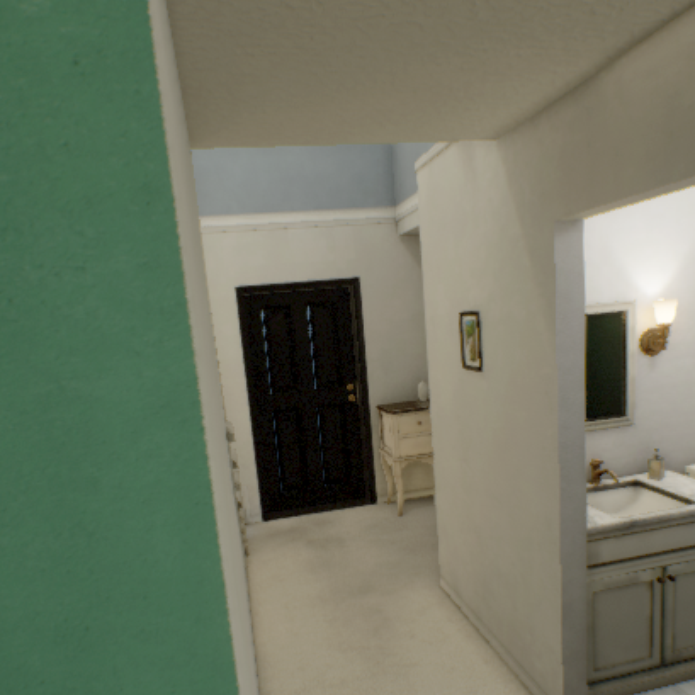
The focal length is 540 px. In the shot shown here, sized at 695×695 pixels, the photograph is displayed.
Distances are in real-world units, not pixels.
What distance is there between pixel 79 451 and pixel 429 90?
1.66 meters

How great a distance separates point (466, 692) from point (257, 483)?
113 inches

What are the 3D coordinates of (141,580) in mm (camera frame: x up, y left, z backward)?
(-260, 229, -571)

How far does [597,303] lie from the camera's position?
281 cm

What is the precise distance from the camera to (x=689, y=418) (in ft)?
9.74

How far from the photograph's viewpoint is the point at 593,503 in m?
2.74

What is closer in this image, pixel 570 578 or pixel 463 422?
pixel 570 578

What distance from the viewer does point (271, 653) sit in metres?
2.86

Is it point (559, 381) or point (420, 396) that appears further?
point (420, 396)

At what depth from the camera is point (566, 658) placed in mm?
2168

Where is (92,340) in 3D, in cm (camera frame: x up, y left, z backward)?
(0, 26, -56)

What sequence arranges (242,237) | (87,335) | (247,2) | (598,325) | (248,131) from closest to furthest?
(87,335) < (247,2) < (248,131) < (598,325) < (242,237)

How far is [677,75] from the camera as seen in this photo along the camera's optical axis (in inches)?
60.2

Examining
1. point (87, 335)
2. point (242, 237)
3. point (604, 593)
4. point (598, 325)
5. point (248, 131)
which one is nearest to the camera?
point (87, 335)

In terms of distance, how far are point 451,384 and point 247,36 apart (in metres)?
2.11

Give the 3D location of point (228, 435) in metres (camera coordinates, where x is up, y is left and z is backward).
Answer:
(-0.36, 0.47, -2.10)

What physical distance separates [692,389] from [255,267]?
11.1ft

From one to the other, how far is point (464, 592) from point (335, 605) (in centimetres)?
83

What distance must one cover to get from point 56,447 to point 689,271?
3.19 metres

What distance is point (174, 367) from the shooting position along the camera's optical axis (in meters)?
0.57

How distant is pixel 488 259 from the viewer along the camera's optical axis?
257 centimetres

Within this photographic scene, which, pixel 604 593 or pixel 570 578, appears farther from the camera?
pixel 604 593

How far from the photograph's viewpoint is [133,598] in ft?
1.87
